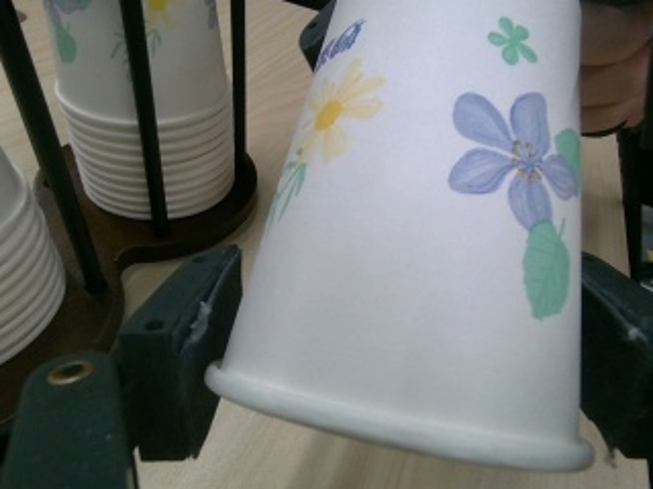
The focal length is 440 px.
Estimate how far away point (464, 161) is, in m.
0.056
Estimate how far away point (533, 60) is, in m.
0.064
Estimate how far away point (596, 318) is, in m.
0.068
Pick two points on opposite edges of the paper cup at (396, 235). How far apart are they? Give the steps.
Physical size ≈ 4.5 cm
Edge pixels: (264, 235), (580, 235)
Size in the image = 580 − 264 = 316 px
